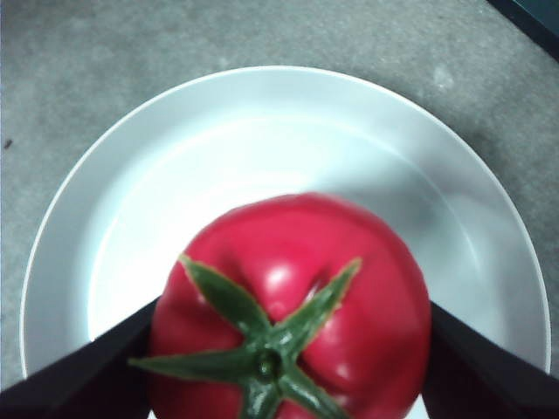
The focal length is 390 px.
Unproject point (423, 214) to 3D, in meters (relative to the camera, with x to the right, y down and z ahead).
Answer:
(0.051, 0.002, 0.148)

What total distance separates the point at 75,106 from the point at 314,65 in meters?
0.107

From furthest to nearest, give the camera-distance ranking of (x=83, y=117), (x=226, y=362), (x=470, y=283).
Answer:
(x=83, y=117), (x=470, y=283), (x=226, y=362)

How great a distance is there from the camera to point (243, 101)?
0.508 ft

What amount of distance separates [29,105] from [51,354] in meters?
0.110

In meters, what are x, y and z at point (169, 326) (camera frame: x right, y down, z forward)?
(-0.025, 0.025, 0.084)

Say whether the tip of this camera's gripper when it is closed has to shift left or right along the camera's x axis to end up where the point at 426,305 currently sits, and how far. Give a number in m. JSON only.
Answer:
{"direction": "right", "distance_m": 0.031}

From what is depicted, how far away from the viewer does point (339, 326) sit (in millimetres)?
74

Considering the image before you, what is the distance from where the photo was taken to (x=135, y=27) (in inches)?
6.87

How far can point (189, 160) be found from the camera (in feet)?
0.532

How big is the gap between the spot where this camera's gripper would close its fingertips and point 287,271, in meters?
0.048

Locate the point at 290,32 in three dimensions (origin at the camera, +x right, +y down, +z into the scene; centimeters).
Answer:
(0.2, -7.3, 16.4)

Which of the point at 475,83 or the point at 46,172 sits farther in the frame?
the point at 46,172

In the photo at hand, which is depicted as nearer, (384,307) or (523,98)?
(384,307)

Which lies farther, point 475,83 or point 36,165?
point 36,165

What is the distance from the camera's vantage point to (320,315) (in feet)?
0.239

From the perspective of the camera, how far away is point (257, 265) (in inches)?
3.13

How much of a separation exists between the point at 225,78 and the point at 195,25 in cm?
4.1

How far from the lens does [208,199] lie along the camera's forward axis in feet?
0.526

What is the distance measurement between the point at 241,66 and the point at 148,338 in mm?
115

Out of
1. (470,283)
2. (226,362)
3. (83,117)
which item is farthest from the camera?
(83,117)

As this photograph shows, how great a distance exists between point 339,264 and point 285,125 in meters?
0.090

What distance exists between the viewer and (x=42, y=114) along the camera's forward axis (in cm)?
17.8

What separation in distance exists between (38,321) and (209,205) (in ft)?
0.257

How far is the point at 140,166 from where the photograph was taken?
162mm

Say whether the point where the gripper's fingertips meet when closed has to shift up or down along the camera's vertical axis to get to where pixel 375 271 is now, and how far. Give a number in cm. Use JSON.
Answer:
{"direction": "up", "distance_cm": 1.7}

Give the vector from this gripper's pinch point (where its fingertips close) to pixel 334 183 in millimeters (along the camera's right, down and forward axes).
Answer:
(18, -39, 31)
